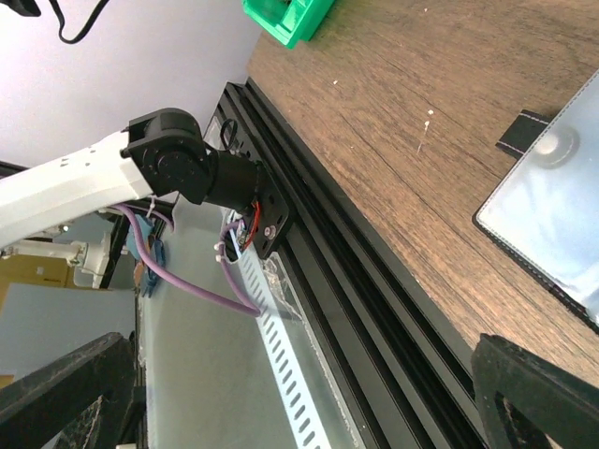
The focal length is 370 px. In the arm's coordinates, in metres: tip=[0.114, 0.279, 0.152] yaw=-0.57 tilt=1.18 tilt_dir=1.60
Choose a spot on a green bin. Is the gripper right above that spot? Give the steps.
Green bin: at (292, 21)
Going straight down, the gripper lands at: (545, 372)
Gap right in the picture ≈ -0.139 m
Gap up in the picture ≈ 0.354 m
Picture right, in the arm's axes = (cos(yaw), sin(yaw)) = (cos(-0.57), sin(-0.57)) = (0.842, -0.540)
Picture up, in the arm's axes = (-sin(yaw), cos(yaw)) = (0.540, 0.842)
Move = gap right × picture right + gap up × picture up = -0.139 × (0.842, -0.540) + 0.354 × (0.540, 0.842) = (0.074, 0.373) m
Goal = tip + move = (0.114, 0.279) + (0.074, 0.373) = (0.188, 0.652) m
Distance to move = √(0.074² + 0.373²) = 0.380 m
Lined up (within 0.02 m)? 0.380 ≥ 0.02, so no
